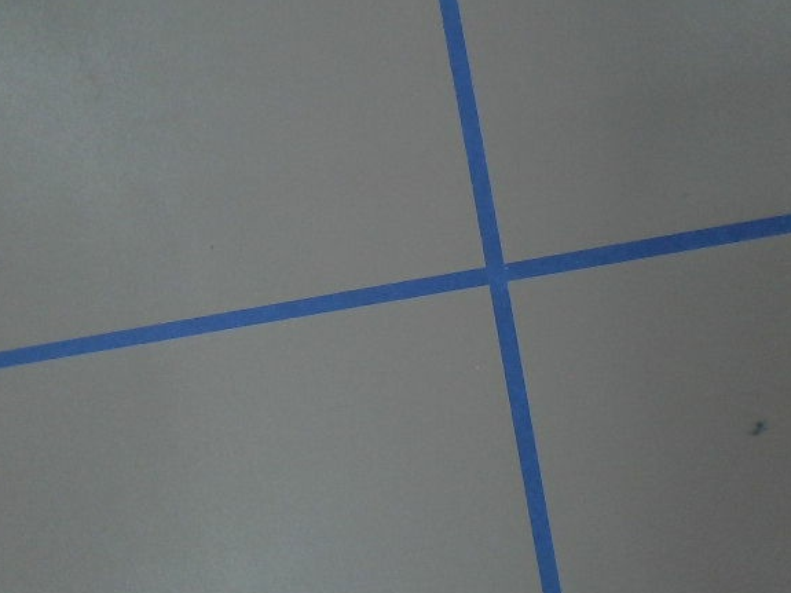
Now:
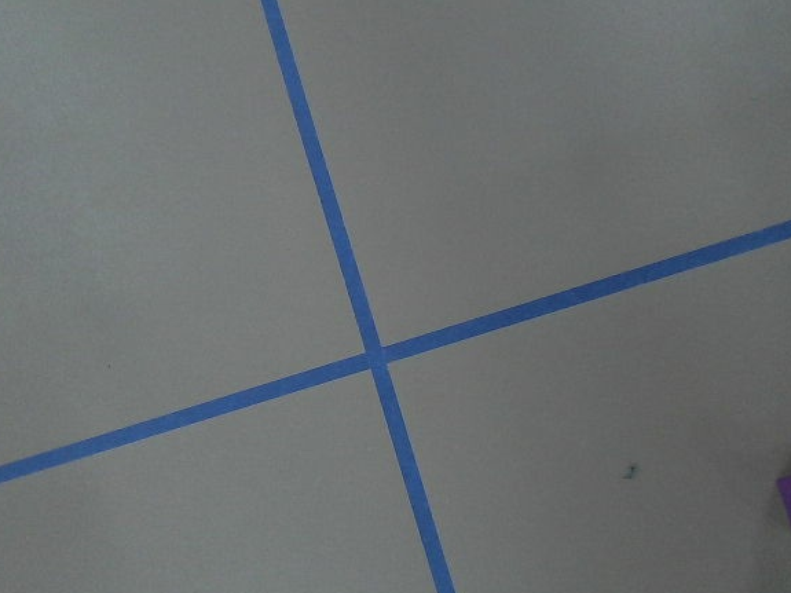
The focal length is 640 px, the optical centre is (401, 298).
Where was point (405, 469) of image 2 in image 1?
[512, 394]
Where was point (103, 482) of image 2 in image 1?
[196, 366]
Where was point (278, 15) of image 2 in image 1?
out of view
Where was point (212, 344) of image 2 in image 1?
[322, 238]
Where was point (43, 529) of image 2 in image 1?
[130, 405]
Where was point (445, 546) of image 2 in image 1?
[544, 478]
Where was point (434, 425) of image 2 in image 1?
[549, 353]
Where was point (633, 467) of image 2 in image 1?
[761, 423]
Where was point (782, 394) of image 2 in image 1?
out of view
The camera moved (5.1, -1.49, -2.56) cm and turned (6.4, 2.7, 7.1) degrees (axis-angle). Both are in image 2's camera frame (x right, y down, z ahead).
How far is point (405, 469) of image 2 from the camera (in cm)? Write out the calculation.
Match in image 1: (512, 394)
Lens distortion: small
Corrected for the turn = (512, 394) rotated by (-6.4, -2.7, -7.1) degrees = (499, 454)
Parallax in x = 499 − 405 = 94 px
Pixels from centre = 499 − 401 = 98 px
Depth = (focal length × move right − pixels from centre × move ahead) / parallax = (640 × 5.1 − 98 × (-2.56)) / 94 = (3264 − (-250.88)) / 94 = 3514.88 / 94 = 37.4 cm
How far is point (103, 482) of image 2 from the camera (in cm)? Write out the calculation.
Match in image 1: (196, 366)
Lens distortion: small
Corrected for the turn = (196, 366) rotated by (-6.4, -2.7, -7.1) degrees = (173, 469)
Parallax in x = 173 − 103 = 70 px
Pixels from centre = 173 − 401 = -228 px
Depth = (focal length × move right − pixels from centre × move ahead) / parallax = (640 × 5.1 − (-228) × (-2.56)) / 70 = (3264 − 583.68) / 70 = 2680.32 / 70 = 38.3 cm
